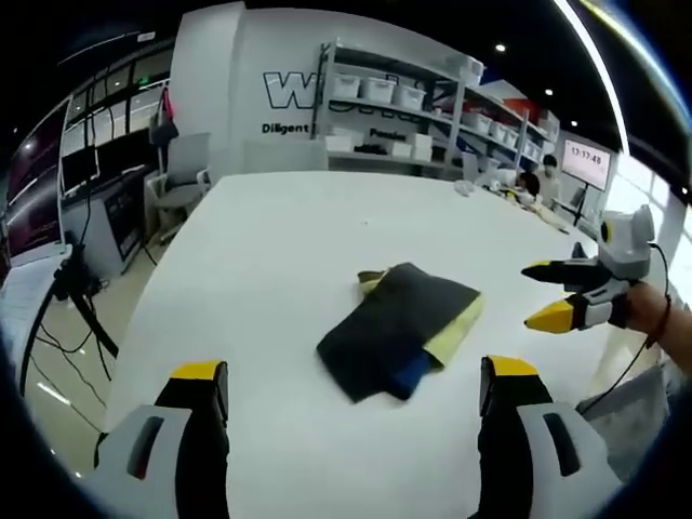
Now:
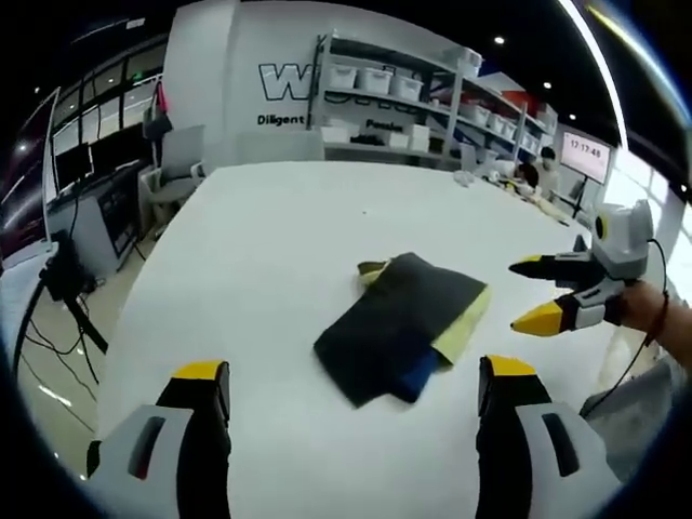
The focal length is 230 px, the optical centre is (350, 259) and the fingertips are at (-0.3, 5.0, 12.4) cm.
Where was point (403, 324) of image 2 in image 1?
[397, 329]
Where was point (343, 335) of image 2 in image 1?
[343, 339]
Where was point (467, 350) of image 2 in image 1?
[459, 353]
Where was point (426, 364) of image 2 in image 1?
[418, 366]
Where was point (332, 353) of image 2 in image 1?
[334, 354]
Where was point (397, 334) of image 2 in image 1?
[392, 338]
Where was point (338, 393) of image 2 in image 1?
[340, 392]
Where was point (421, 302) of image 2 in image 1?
[415, 308]
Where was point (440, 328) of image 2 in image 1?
[432, 332]
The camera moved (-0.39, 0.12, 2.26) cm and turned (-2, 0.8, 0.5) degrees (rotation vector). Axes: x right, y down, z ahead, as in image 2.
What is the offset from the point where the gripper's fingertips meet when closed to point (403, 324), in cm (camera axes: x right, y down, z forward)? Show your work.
Match in image 1: (397, 329)
Lens distortion: small
With the camera's turn undone = (397, 329) rotated by (2, -0.8, -0.5) degrees = (394, 320)
Disparity in x = 394 − 403 = -9 px, too small to triangulate
Estimated depth ≈ 22.8 cm
Right of the camera ≈ 5.5 cm
Down from the camera ≈ 6.8 cm
From the fingertips = (right, down, depth) − fingertips = (5.5, 6.8, 22.8) − (-0.3, 5.0, 12.4) = (5.8, 1.8, 10.4) cm
Would closing now pinch that exact spot? no
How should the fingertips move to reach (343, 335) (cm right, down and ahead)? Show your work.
Match in image 1: (343, 339)
Lens distortion: small
With the camera's turn undone = (343, 339) rotated by (2, -0.8, -0.5) degrees = (341, 330)
Disparity in y = 330 − 335 = -5 px, too small to triangulate
Estimated depth ≈ 23.2 cm
Right of the camera ≈ -0.8 cm
Down from the camera ≈ 8.0 cm
From the fingertips = (right, down, depth) − fingertips = (-0.8, 8.0, 23.2) − (-0.3, 5.0, 12.4) = (-0.5, 3.0, 10.8) cm
Would closing now pinch that exact spot? no
